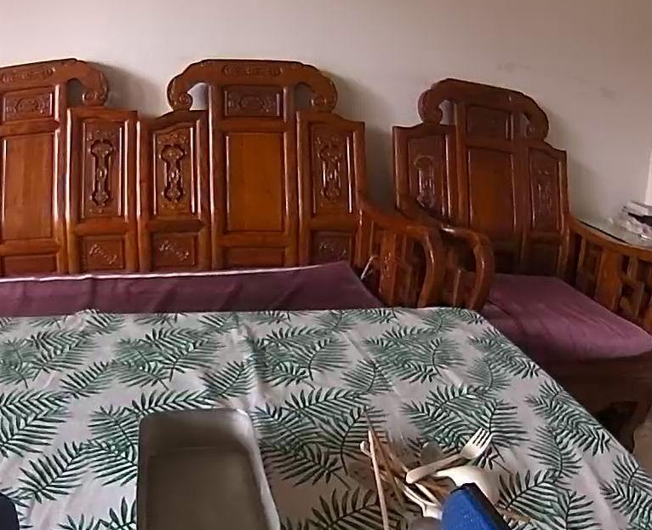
If you stretched a string from the point at (104,489) straight to the point at (194,112), how long would it be? In metres, please. 1.27 m
Which is at a greater distance from the camera, the point at (440,441) or the point at (386,129)? the point at (386,129)
If you measured from the camera, would the point at (194,112) or the point at (499,328) be closer? the point at (499,328)
How far away from the viewer does the point at (104,489) sit? In metres, please. 0.47 m
Quick one: depth of the point at (581,132)? In metres, please. 1.86 m
For this image, determine the depth of the point at (507,272). In metres, please. 1.76 m
How far from the point at (440,441) is the point at (386,129)? In metres, please. 1.27 m
Give an estimate of the distance between the point at (581,132) and the point at (507,272). In metres, please. 0.68 m
